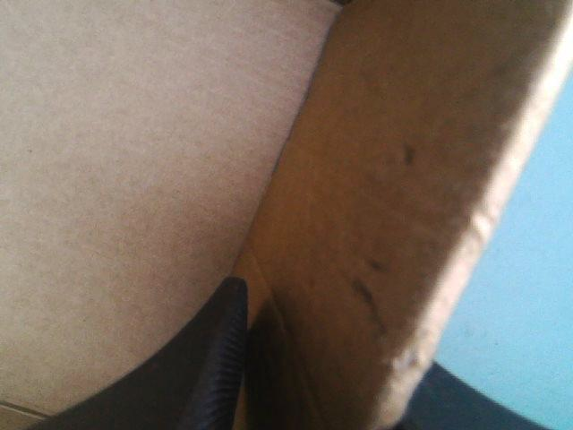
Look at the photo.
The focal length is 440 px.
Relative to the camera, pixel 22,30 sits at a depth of 142 mm.
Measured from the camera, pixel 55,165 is 151 mm away.
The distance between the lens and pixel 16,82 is 145 mm.
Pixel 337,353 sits 76 mm from the camera.
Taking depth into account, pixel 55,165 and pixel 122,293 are 50 mm apart.
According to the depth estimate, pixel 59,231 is 155 mm from the camera.
